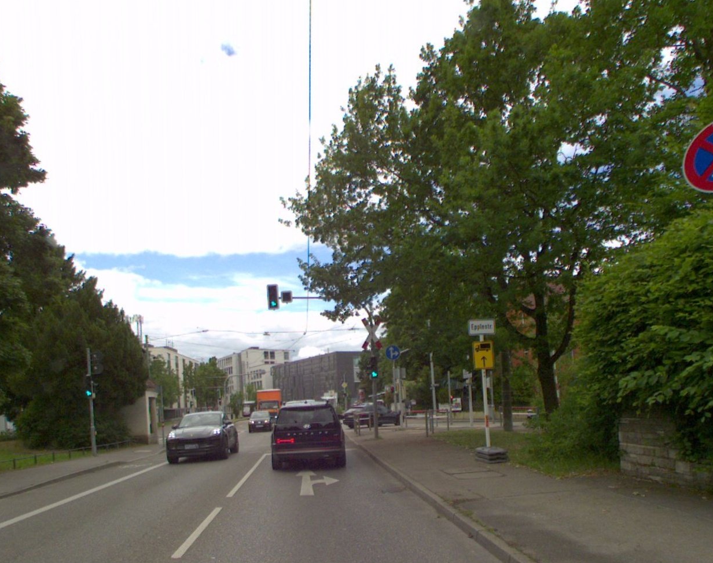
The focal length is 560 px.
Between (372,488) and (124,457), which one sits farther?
(124,457)

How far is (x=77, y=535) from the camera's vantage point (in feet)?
21.0

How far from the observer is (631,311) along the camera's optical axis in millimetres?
7340

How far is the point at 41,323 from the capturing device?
23.8 meters

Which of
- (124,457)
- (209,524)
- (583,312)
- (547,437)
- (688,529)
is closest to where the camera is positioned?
(688,529)

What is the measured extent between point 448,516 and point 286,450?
628cm

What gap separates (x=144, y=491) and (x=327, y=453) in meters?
4.32

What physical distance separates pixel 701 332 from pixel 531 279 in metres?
10.1

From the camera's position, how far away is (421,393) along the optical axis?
1967 inches

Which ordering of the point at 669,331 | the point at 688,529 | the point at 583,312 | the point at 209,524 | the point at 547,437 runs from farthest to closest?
1. the point at 547,437
2. the point at 583,312
3. the point at 209,524
4. the point at 669,331
5. the point at 688,529

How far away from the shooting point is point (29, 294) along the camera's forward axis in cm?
1761

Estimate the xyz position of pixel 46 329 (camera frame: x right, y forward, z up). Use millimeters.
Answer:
(-13291, 22914, -1947)

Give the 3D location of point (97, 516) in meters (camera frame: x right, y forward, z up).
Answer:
(-4.01, 7.81, -3.52)

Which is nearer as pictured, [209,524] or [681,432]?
[209,524]

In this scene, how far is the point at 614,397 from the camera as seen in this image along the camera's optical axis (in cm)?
867

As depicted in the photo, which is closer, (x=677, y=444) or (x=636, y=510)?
(x=636, y=510)

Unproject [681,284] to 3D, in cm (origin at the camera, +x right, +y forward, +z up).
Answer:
(355, 671, -10)

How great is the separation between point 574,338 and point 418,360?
1888 inches

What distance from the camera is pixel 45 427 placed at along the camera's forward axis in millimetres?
24064

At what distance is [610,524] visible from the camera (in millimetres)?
5860

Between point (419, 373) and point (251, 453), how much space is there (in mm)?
41734

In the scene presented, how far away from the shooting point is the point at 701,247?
676 cm

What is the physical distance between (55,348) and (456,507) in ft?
71.4
